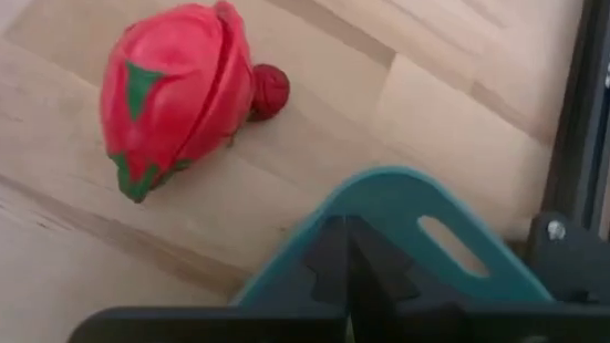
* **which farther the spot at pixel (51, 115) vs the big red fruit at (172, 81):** spot at pixel (51, 115)
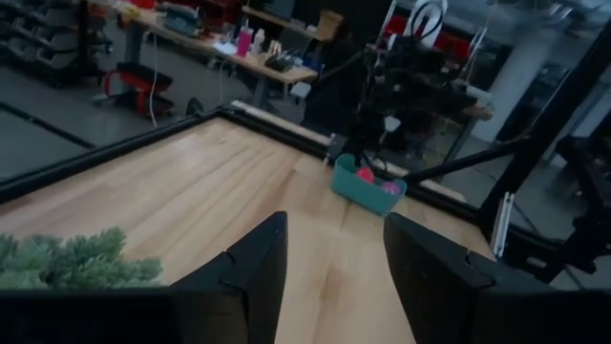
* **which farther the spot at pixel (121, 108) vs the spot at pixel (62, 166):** spot at pixel (121, 108)
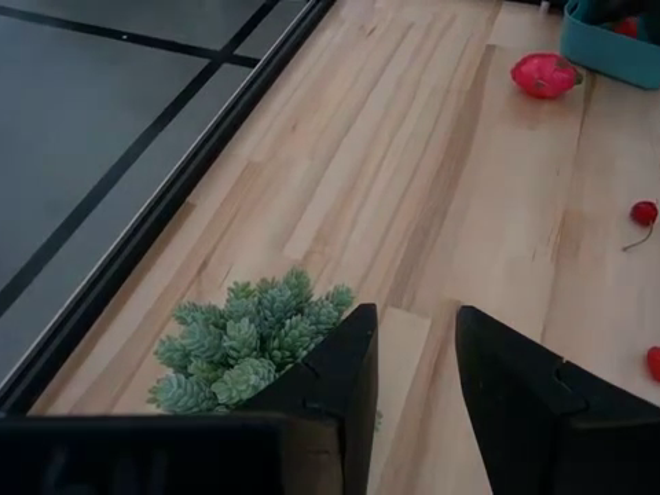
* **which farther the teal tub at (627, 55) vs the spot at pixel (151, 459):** teal tub at (627, 55)
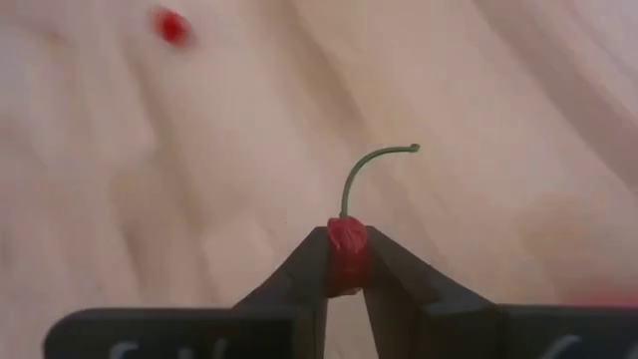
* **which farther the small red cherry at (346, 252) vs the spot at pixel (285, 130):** spot at pixel (285, 130)
